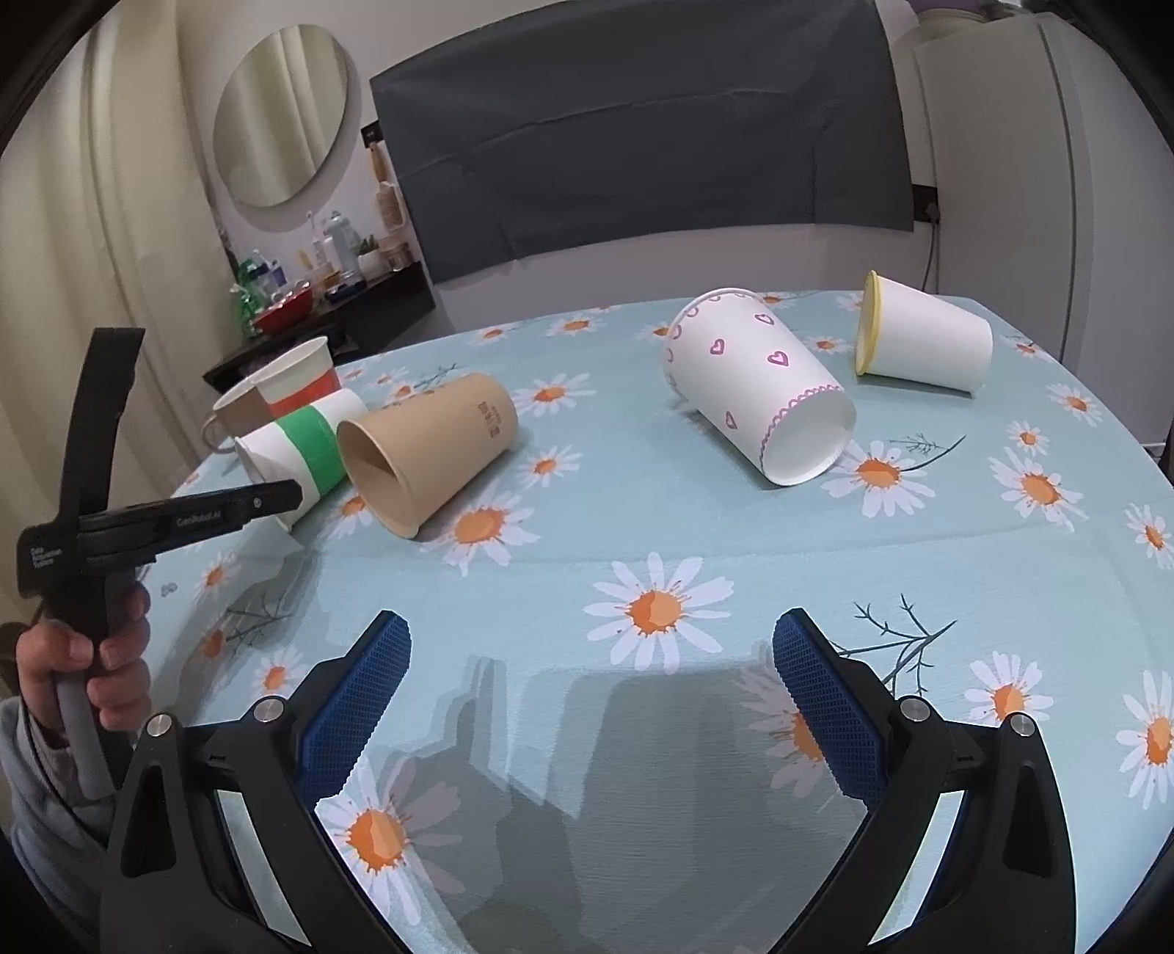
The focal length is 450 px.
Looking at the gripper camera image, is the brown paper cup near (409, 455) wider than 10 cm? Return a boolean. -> false
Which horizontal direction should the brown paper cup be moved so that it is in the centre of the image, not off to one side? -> right
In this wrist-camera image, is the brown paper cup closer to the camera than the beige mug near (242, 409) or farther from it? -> closer
